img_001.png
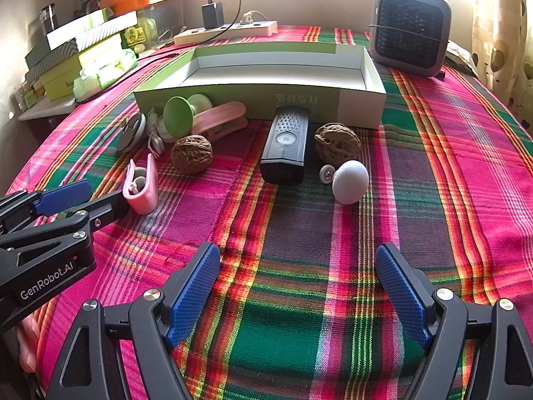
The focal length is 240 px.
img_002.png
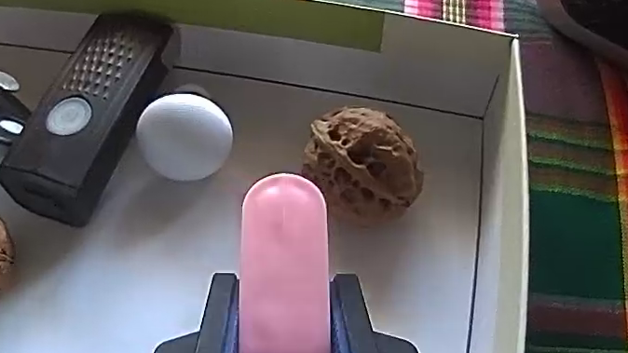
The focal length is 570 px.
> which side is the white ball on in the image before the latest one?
right
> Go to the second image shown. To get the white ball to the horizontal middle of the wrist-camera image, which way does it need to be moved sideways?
right
